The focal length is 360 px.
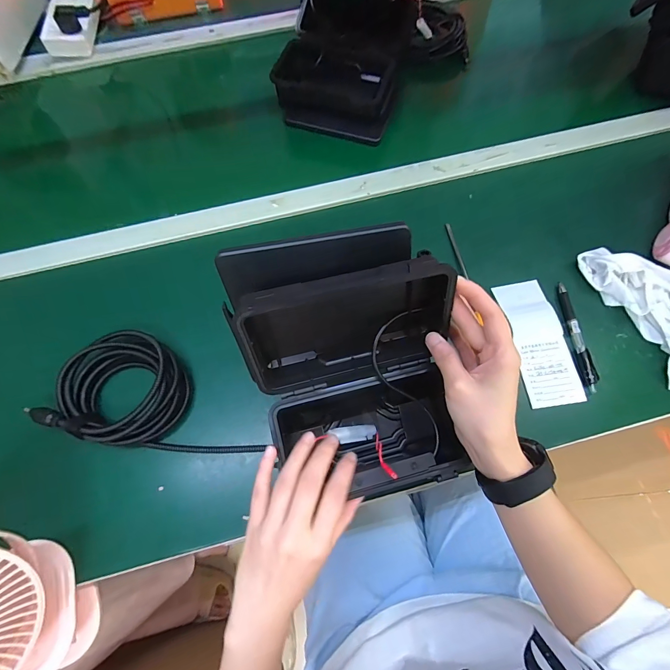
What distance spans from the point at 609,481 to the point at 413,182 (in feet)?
2.50

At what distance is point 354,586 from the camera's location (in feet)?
1.53

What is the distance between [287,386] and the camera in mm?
328

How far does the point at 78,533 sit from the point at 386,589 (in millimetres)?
382

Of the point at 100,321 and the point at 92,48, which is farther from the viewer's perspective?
the point at 92,48

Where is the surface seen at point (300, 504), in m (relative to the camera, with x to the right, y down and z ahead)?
(-0.027, 0.136, 0.279)

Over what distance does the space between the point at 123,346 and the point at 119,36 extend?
26.35 inches

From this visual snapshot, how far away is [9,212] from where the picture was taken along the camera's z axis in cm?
82.7

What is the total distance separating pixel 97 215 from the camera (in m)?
0.92

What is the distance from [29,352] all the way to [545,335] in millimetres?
686

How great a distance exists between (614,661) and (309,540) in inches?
10.02

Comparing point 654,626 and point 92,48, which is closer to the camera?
point 654,626

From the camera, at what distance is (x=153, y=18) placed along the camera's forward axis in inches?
29.09

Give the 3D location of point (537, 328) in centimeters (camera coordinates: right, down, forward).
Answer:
(25.8, -0.7, 44.2)

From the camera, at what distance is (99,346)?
44.3 cm

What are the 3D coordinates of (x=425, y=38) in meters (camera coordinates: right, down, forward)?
(0.157, -0.502, 0.633)

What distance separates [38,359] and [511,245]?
2.209 feet

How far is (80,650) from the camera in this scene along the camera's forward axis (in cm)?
36.4

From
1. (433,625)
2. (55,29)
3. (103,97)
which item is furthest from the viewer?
(103,97)

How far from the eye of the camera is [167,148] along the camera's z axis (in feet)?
3.22

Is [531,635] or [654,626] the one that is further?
[531,635]

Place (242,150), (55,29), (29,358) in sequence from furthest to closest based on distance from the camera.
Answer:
(242,150) → (55,29) → (29,358)

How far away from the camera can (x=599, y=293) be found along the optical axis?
448mm
